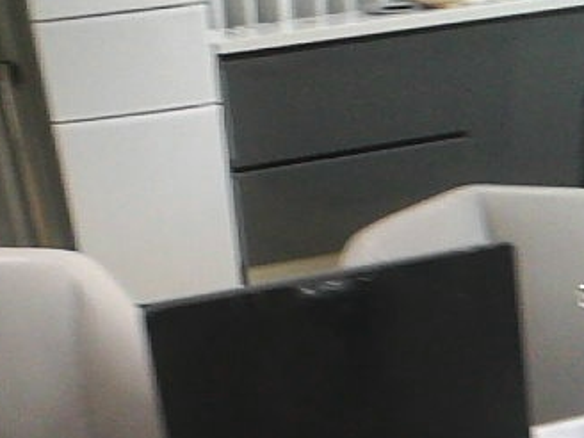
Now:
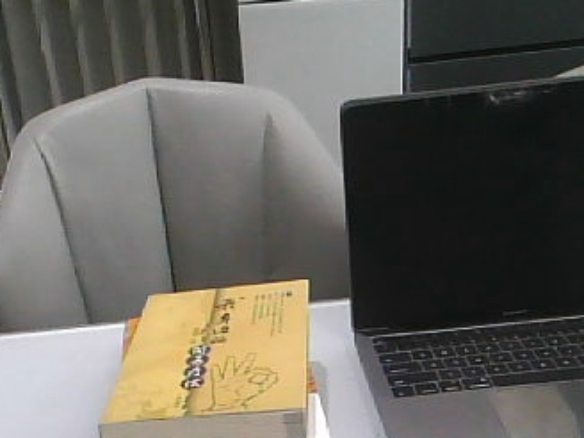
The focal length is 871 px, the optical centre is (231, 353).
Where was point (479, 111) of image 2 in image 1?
[294, 303]
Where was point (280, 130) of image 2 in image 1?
[91, 301]
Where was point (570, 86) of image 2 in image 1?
[388, 271]
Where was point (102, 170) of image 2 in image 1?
out of view
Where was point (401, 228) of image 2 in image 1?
out of view
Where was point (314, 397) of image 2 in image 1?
out of view
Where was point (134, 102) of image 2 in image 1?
out of view
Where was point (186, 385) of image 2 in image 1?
out of view
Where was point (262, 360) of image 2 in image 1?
out of view
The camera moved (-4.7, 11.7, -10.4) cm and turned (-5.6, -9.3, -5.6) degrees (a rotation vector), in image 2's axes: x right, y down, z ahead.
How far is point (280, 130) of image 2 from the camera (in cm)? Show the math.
Same point in image 1: (91, 301)
Lens distortion: small
Corrected for the turn = (91, 301) rotated by (5.6, 9.3, 5.6) degrees = (243, 209)
Disparity in y = 209 - 130 = 79 px
Pixels from centre = 209 - 353 = -144 px
Depth = (focal length * move down - pixels from centre * move ahead) / disparity = (871 * 11.7 - (-144) * (-10.4)) / 79 = (10190.7 - 1497.6) / 79 = 8693.1 / 79 = 110.0 cm
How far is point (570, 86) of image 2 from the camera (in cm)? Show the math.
Same point in image 1: (388, 271)
Lens distortion: small
Corrected for the turn = (388, 271) rotated by (5.6, 9.3, 5.6) degrees = (555, 202)
Disparity in y = 202 - 86 = 116 px
Pixels from centre = 202 - 353 = -151 px
Depth = (focal length * move down - pixels from centre * move ahead) / disparity = (871 * 11.7 - (-151) * (-10.4)) / 116 = (10190.7 - 1570.4) / 116 = 8620.3 / 116 = 74.3 cm
